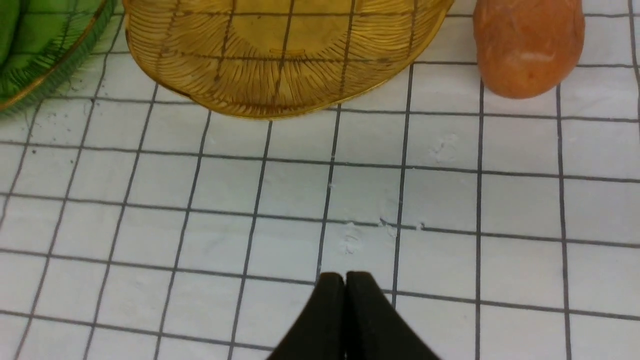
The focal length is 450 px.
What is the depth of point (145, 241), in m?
0.315
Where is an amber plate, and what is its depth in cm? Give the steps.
Pixel: (267, 59)
Edge pixels: (134, 59), (414, 59)
Size in pixels = 414 - 134 = 280 px
Physical size ≈ 19.4 cm
Depth = focal length × physical size / size in pixels = 450 × 19.4 / 280 = 31.2 cm
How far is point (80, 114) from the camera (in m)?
0.357
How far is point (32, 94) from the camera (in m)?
0.329
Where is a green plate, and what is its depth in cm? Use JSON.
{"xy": [63, 24], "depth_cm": 38.7}
